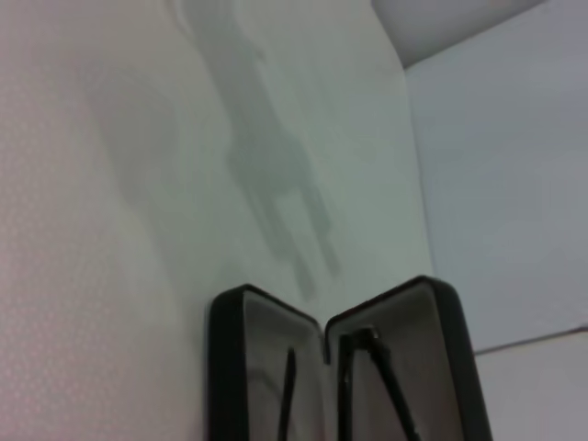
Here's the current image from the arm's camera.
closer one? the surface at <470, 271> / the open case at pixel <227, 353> the open case at pixel <227, 353>
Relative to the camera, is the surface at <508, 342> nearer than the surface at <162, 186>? no
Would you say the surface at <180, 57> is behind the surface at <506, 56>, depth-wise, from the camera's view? no
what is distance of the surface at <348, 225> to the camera 375 mm
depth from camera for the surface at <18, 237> 156 mm
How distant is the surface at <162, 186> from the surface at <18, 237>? 69 mm
